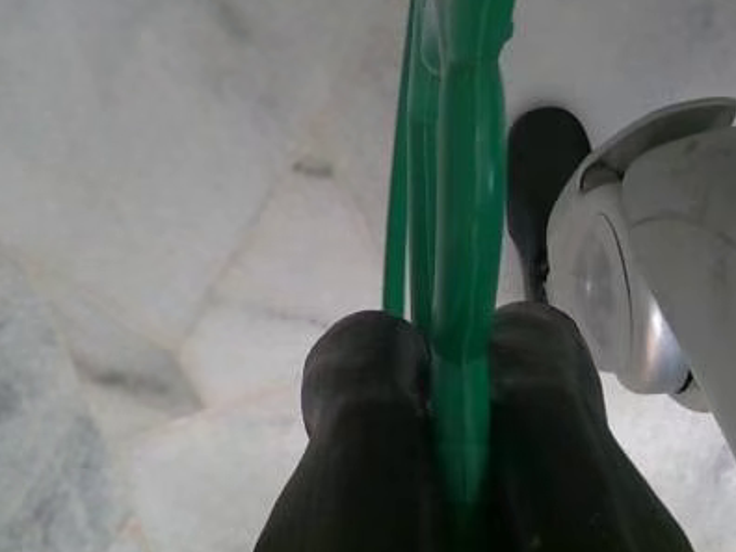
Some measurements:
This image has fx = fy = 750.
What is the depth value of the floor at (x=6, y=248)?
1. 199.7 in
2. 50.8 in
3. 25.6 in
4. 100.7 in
3
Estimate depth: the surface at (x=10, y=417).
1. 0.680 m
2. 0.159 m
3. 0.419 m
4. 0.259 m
1
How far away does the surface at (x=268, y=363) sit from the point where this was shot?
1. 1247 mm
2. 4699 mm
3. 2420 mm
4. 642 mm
4
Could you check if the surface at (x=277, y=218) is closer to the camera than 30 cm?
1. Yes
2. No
2
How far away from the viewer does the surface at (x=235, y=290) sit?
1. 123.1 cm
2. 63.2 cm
2
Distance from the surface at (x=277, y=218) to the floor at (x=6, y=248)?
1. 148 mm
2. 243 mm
2
